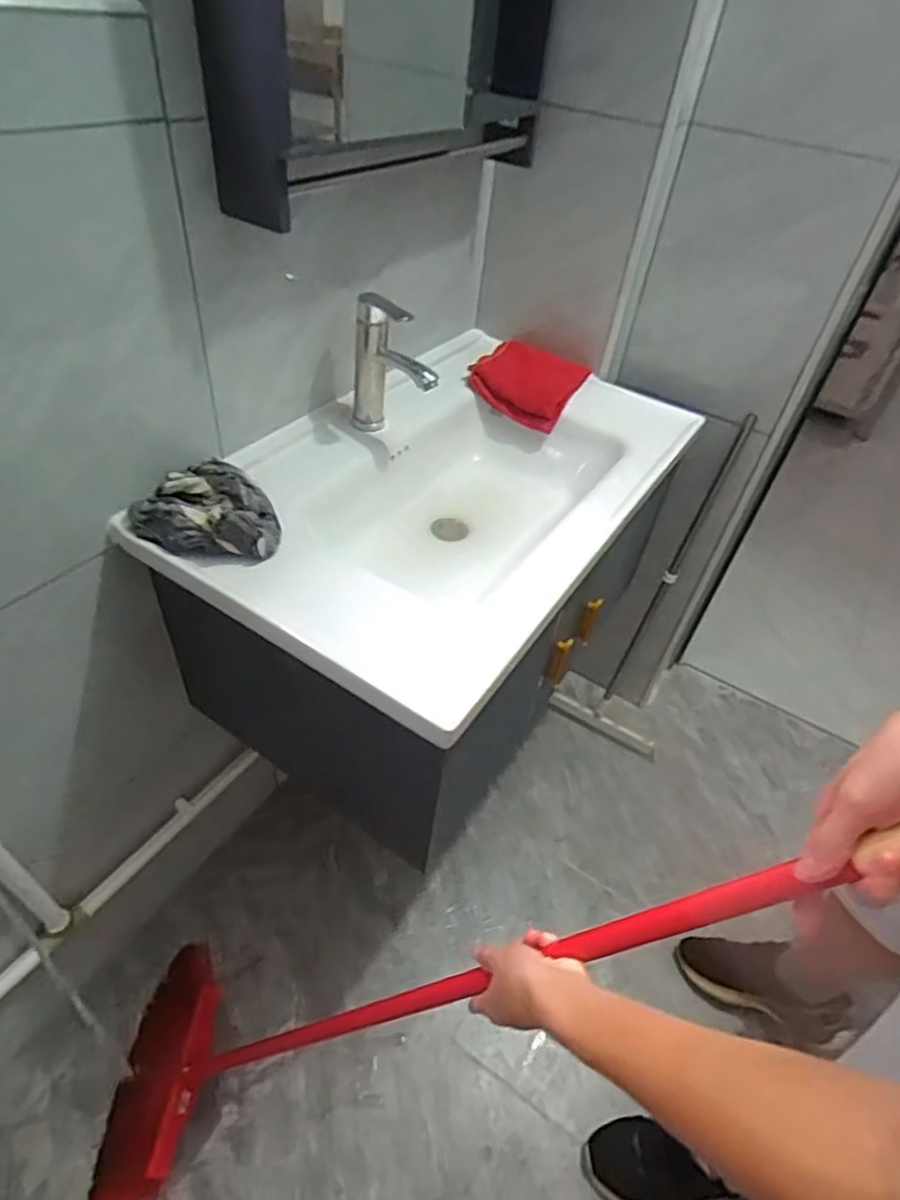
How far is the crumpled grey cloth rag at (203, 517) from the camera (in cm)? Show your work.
Edges: (126, 513), (281, 527)
Actual size ≈ 17.9 cm
Size in the image = √((281 − 126)² + (527 − 513)²) = 156 px
Focal length ≈ 650 px
Distance = focal length × actual size ÷ size in the image = 650 × 17.9 ÷ 156 = 74.6 cm
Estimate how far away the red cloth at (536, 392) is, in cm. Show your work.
Edges: (469, 366), (562, 412)
Actual size ≈ 18.2 cm
Size in the image = √((562 − 469)² + (412 − 366)²) = 104 px
Distance = focal length × actual size ÷ size in the image = 650 × 18.2 ÷ 104 = 113.8 cm
